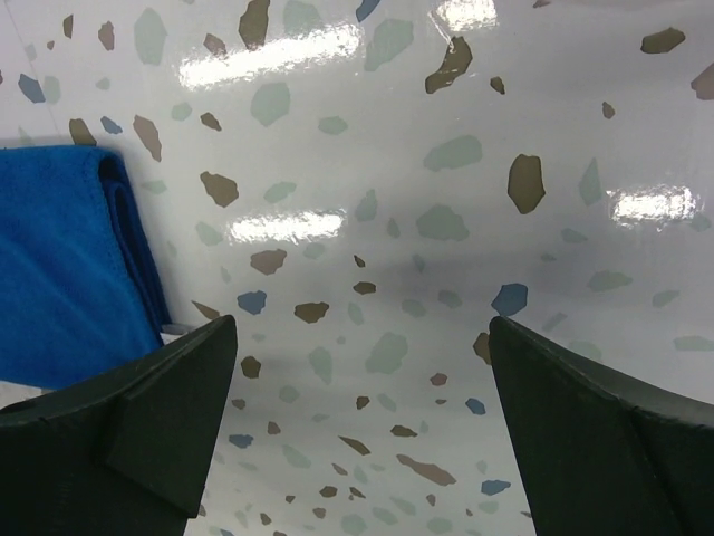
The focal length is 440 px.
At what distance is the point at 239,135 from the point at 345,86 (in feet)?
0.169

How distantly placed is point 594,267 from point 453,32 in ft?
0.307

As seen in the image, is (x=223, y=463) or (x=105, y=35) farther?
(x=223, y=463)

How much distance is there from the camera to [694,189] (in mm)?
136

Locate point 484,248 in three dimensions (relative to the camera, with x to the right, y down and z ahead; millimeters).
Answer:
(45, -10, 167)

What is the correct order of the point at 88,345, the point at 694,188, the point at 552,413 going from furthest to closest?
the point at 88,345
the point at 694,188
the point at 552,413

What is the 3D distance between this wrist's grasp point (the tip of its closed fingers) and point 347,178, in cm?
6.1

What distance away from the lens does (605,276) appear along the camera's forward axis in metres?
0.156

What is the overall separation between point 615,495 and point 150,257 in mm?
221

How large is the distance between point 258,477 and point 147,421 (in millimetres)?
214

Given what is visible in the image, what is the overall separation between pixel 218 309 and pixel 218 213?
53 mm

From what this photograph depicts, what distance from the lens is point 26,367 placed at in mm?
289

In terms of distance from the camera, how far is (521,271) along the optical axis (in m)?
0.165

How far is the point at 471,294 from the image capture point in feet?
0.578

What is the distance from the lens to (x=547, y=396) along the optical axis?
0.104m

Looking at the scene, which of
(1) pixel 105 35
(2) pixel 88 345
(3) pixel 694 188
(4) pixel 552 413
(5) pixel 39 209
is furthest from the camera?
(2) pixel 88 345

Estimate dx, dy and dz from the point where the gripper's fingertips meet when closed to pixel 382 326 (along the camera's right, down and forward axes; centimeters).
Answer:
(0.9, 0.5, 4.8)

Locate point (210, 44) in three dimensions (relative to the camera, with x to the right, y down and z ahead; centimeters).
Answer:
(-6.0, -8.9, 16.9)

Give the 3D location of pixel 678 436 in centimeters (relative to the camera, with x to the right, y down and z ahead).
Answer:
(4.3, 2.2, 6.0)

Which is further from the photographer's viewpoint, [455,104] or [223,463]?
[223,463]

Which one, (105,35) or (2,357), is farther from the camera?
(2,357)

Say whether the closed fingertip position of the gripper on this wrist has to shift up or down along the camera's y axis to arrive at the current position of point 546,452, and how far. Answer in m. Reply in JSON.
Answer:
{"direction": "down", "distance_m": 0.024}

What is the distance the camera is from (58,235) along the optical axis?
22.1cm

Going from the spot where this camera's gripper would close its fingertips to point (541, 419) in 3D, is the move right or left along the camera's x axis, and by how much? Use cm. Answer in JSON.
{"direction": "right", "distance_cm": 4.4}

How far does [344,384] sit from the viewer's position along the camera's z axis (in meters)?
0.219

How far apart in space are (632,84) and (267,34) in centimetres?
12.4

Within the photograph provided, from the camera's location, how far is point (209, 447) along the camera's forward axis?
0.402ft
